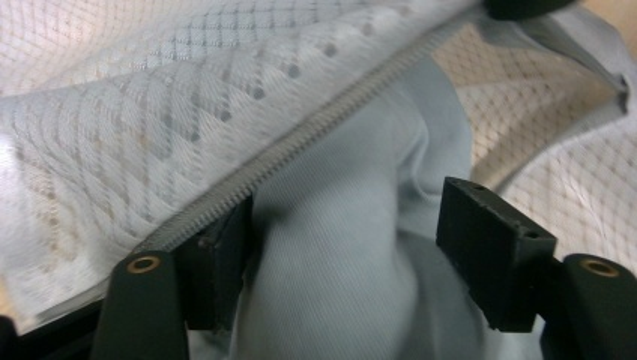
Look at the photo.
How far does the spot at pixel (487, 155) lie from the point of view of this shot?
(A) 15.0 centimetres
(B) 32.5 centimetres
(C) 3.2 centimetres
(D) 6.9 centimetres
A

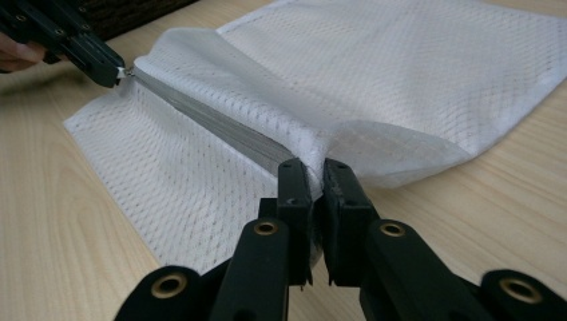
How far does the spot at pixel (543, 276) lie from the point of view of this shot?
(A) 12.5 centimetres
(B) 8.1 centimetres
A

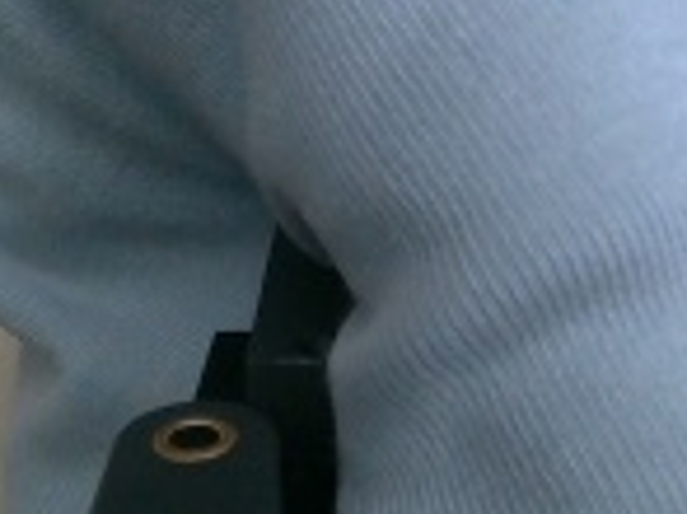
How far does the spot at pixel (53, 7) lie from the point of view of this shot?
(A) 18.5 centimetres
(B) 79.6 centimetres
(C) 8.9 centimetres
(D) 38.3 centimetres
C

